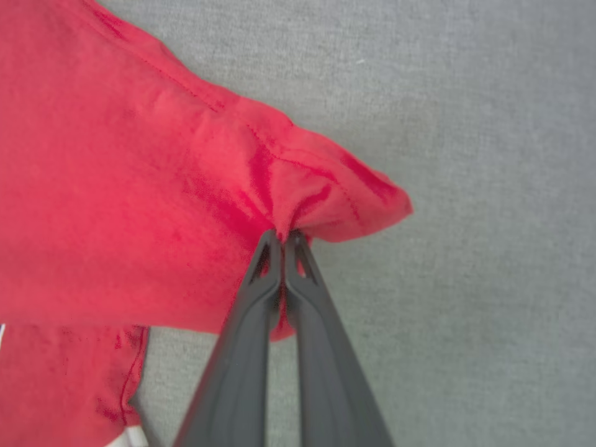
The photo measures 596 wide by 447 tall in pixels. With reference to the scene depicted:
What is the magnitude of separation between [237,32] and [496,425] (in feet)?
0.79

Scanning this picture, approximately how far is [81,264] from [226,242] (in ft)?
0.23

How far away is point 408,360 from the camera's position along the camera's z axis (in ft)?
0.51

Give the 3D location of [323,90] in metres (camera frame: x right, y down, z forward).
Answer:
(0.013, -0.066, 0.152)

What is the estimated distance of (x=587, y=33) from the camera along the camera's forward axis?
0.551ft

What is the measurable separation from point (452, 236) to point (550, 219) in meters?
0.05

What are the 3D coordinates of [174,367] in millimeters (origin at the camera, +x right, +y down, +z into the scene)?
(-61, 71, 145)

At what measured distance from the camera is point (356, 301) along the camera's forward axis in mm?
151

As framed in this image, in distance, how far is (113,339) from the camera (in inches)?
5.62

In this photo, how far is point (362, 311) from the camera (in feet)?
0.50

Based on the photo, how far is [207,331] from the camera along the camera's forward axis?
14.5 centimetres

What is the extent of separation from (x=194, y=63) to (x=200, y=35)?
0.049 feet

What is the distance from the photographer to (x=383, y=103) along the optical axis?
15.4 cm

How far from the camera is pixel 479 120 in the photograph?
0.519 ft

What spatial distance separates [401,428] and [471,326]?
0.06 meters

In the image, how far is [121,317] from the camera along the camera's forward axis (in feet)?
0.46

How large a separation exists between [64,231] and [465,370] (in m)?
0.21

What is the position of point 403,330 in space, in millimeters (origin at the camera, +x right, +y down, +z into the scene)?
(52, 53, 153)
